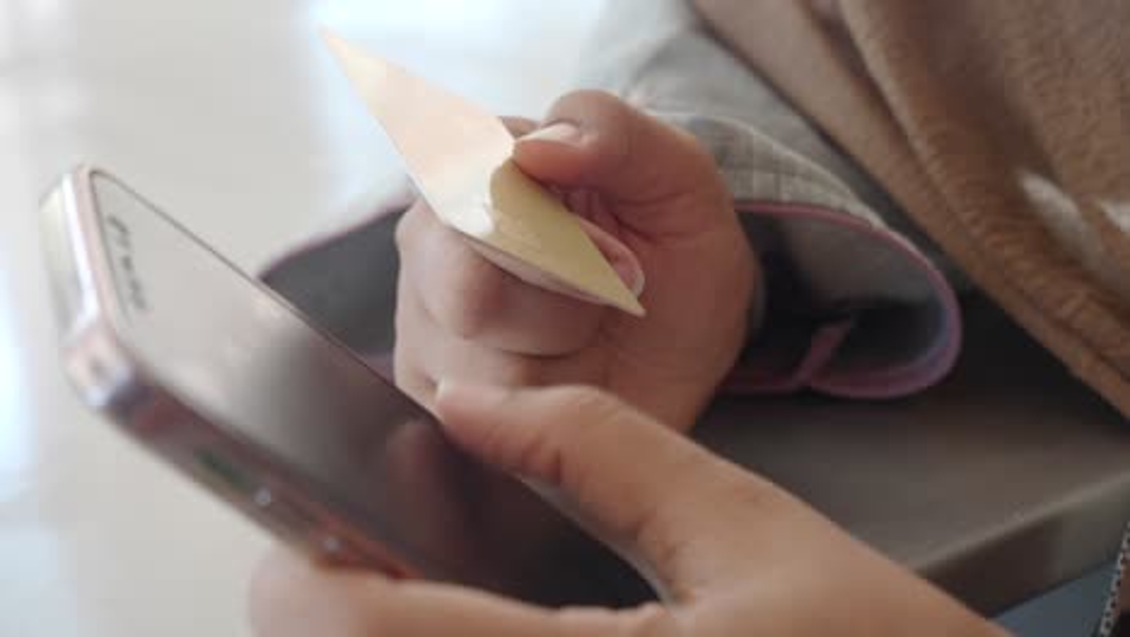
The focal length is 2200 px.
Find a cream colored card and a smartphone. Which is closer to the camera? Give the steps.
Cream colored card: at (481, 179), depth ≈ 52.2 cm
Smartphone: at (288, 413), depth ≈ 38.9 cm
Comparison: 38.9 < 52.2
Closer: smartphone
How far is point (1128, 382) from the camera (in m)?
0.566
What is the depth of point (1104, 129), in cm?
58.6
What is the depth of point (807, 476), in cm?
55.7
